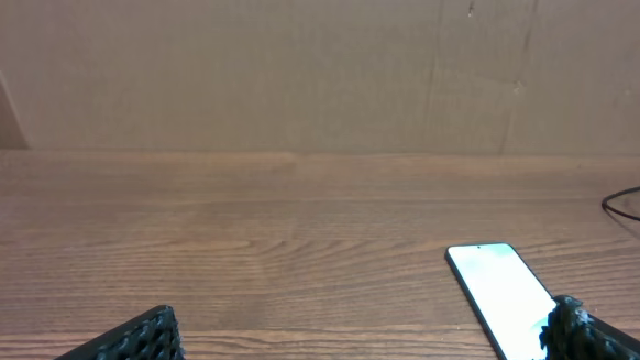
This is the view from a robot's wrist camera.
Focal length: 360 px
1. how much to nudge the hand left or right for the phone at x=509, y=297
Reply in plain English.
Close to 14.4 cm to the right.
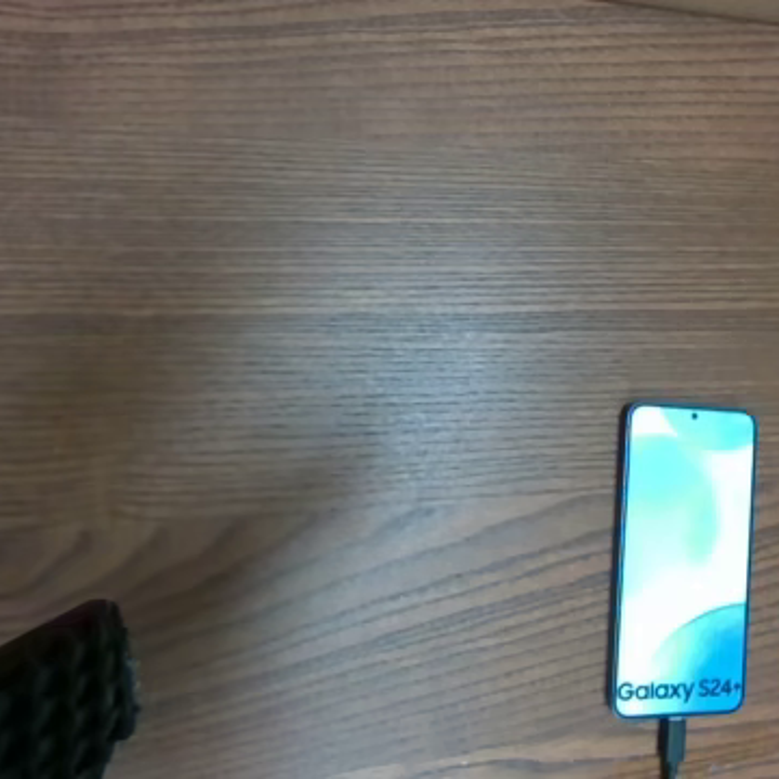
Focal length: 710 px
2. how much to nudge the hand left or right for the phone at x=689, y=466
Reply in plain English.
Close to 11.1 cm to the right.
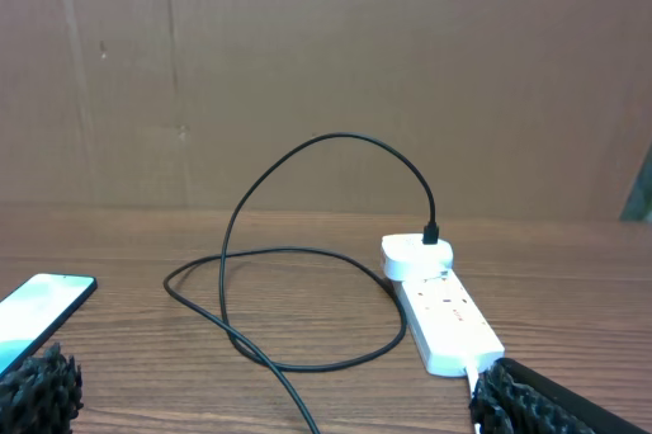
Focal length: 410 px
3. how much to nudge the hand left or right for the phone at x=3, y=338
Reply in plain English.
Close to 25.3 cm to the left.
